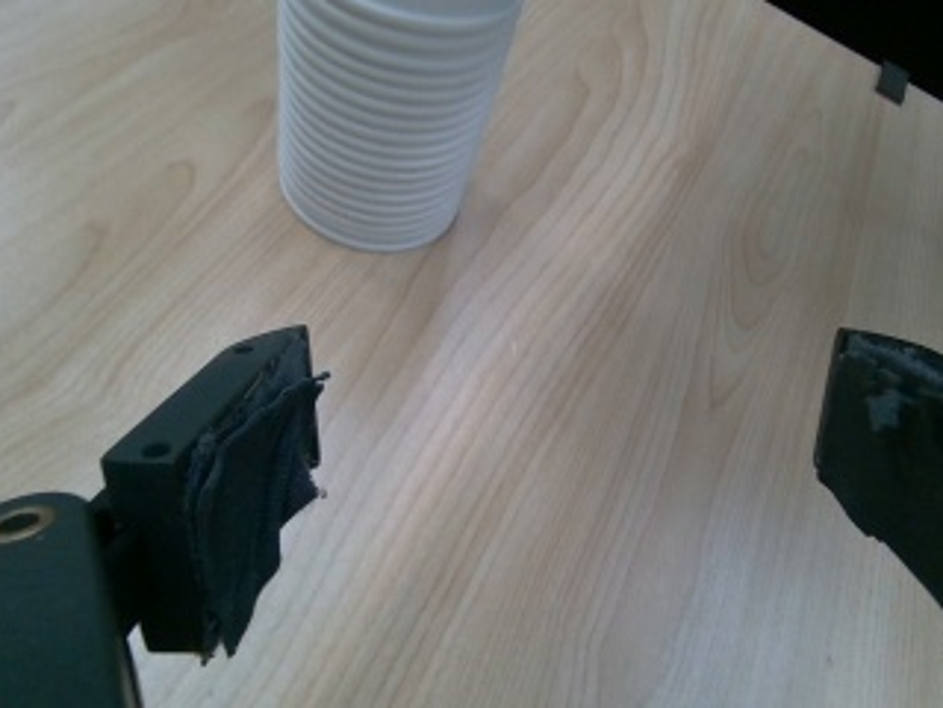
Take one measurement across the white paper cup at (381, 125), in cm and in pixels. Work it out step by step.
Physical size ~ 7.1 cm
Opposite edges: (278, 125), (484, 125)
Size in the image = 484 - 278 = 206 px
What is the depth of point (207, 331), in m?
0.209
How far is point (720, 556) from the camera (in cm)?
21.8
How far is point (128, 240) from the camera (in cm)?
21.9
